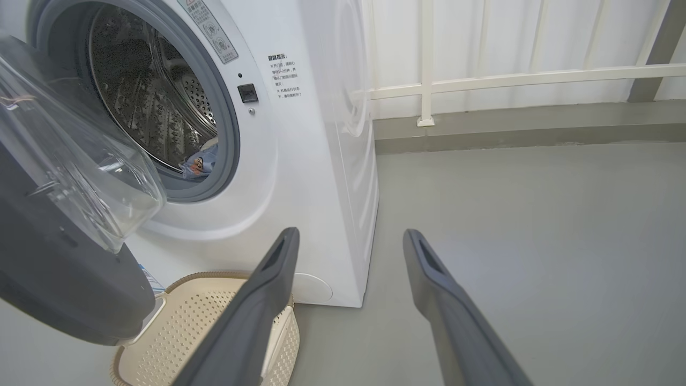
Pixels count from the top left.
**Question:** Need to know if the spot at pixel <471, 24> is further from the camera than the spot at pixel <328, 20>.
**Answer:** Yes.

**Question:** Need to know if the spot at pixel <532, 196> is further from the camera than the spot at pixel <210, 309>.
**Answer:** Yes.

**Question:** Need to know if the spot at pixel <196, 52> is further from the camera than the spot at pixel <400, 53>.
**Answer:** No.

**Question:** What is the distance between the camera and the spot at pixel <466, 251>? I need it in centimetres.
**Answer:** 60.5

